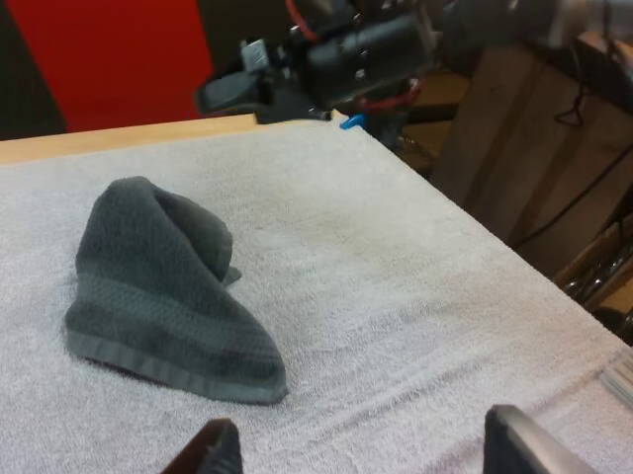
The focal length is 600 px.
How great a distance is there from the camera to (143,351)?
480 mm

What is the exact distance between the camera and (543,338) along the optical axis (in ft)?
2.01

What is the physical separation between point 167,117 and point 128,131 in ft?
1.29

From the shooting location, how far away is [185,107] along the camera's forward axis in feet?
3.69

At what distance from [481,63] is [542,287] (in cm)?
88.2

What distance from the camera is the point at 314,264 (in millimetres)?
634

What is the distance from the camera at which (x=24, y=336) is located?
18.81 inches

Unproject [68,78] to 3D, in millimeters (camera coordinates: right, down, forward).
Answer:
(-413, -269, 963)

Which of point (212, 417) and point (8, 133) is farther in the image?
point (8, 133)

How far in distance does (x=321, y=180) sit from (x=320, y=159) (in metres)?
0.05

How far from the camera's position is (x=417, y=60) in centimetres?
42.0

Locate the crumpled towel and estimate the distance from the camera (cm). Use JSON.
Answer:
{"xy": [159, 297], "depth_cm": 49.2}

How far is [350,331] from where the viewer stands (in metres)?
0.57

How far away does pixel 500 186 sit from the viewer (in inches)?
57.44

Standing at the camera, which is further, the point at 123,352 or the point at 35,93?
the point at 35,93

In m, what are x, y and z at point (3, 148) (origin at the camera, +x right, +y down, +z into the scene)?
(-0.352, -0.107, 0.655)

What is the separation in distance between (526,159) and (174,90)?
2.555 feet

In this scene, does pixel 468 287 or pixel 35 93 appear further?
pixel 35 93
